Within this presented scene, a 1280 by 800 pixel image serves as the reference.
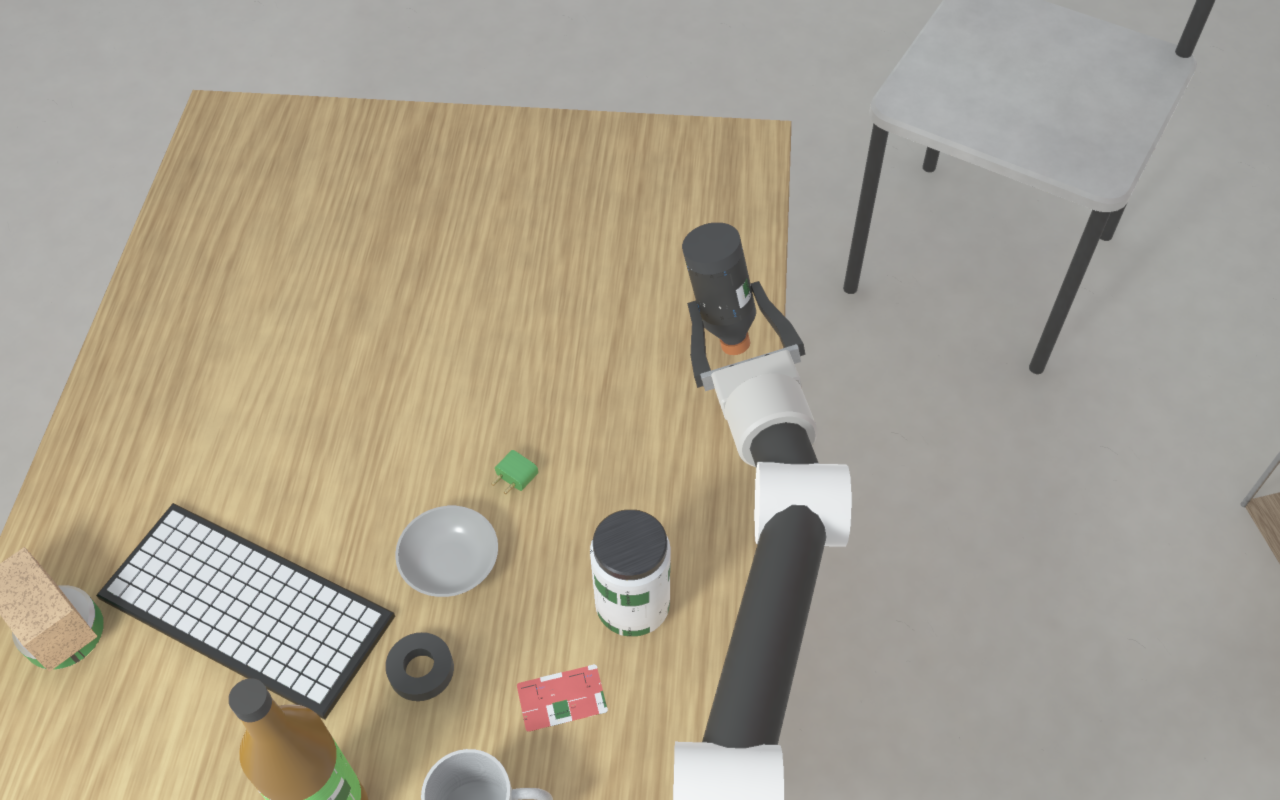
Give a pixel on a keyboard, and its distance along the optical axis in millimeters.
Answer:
(248, 609), 1346 millimeters

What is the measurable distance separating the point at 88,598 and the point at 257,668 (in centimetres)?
20.4

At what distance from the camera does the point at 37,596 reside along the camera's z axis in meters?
1.265

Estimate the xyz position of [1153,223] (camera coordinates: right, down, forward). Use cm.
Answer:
(103.4, -35.6, 252.9)

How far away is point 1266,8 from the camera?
2.903 metres

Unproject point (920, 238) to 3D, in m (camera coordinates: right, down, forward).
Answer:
(0.562, -0.324, 2.516)

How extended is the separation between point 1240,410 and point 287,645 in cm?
175.2

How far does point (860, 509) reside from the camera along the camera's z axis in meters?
2.164

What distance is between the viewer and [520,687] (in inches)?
51.51

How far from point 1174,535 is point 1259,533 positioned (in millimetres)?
144

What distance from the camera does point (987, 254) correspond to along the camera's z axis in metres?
2.489

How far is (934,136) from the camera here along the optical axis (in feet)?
6.665

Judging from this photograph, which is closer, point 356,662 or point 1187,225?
point 356,662

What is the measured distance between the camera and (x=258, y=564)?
4.517 ft

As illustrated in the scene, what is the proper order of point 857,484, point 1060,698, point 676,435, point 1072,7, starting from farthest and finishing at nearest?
point 1072,7
point 857,484
point 1060,698
point 676,435

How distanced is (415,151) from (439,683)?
0.802 meters

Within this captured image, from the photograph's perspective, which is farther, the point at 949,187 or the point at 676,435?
the point at 949,187

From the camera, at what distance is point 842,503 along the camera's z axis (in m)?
1.015
